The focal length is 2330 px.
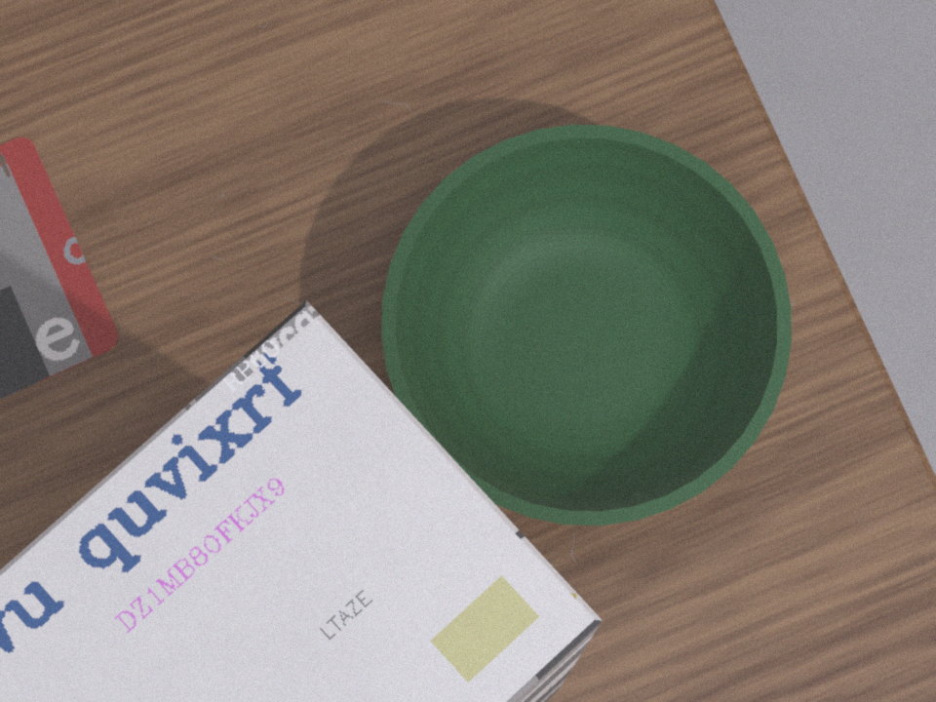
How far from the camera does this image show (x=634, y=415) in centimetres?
51.4

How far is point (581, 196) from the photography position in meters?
0.515

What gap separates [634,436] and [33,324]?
13.6 cm

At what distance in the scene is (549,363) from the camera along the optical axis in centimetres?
51.6

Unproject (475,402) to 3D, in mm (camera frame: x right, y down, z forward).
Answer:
(2, 11, 512)

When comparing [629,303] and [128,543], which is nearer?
[128,543]

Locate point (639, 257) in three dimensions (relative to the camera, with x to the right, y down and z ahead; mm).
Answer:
(38, -21, 520)

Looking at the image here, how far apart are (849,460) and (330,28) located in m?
0.153

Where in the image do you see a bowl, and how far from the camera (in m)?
(588, 324), 0.518 m

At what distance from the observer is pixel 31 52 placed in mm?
535

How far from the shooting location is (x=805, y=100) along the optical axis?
56.11 inches

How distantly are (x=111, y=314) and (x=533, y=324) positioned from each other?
0.310 ft

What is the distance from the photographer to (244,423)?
0.332 meters

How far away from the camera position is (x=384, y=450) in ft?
1.086

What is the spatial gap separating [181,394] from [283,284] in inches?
1.32

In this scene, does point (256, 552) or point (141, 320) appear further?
point (141, 320)

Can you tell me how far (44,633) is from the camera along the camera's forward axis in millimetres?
326
